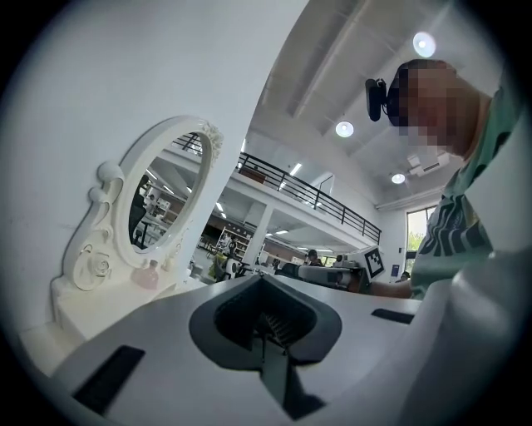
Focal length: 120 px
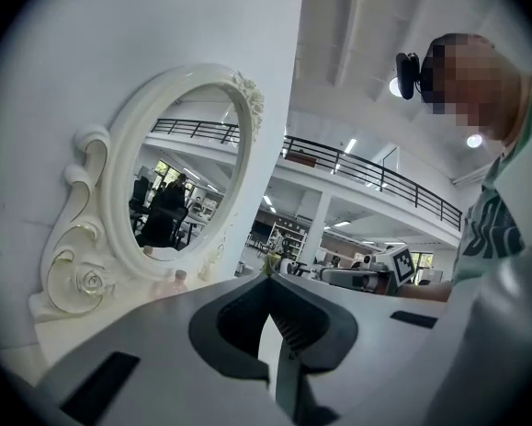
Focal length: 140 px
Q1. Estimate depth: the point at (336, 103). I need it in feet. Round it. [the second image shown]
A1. 10ft

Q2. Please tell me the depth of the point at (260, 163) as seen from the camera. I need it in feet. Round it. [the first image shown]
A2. 12ft

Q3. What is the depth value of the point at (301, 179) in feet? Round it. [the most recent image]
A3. 10ft

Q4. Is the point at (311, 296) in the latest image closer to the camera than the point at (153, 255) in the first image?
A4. Yes

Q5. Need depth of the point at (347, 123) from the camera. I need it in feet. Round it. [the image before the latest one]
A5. 9ft

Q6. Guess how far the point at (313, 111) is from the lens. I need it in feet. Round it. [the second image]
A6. 11ft

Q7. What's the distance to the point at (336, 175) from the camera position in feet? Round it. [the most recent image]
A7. 9ft

